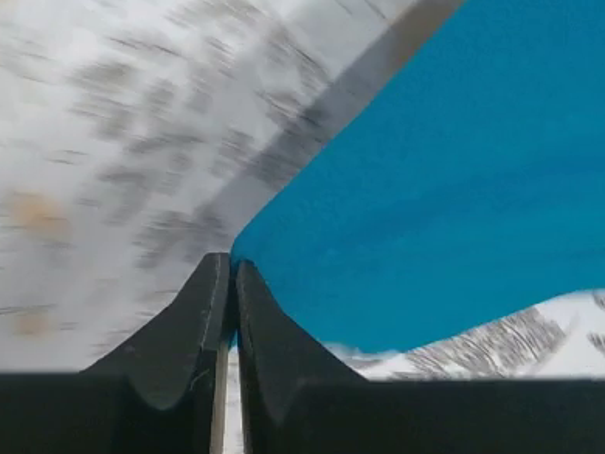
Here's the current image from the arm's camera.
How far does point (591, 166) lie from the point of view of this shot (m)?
0.220 m
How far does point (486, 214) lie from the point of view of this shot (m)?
0.219 m
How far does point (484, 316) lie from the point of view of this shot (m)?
0.252 m
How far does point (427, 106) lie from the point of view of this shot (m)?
0.208 m
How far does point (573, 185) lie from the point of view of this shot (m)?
0.221 m
